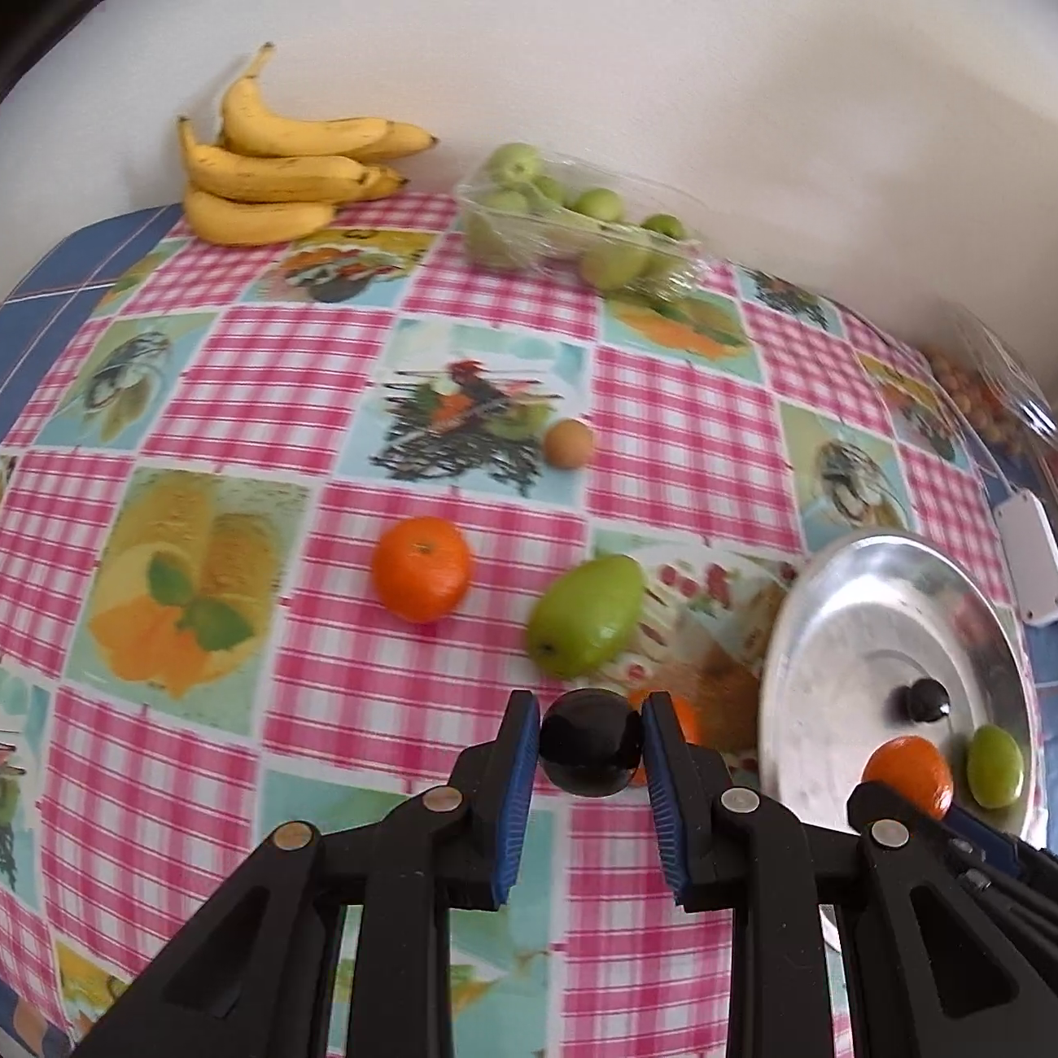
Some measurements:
Prompt: If the camera fired its flash, would the dark cherry at (591, 732) catch less of that light than the green mango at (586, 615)?
Response: no

Prompt: If you set aside whichever of the dark cherry at (591, 732) and the green mango is farther from the camera, is the green mango what remains?
Response: no

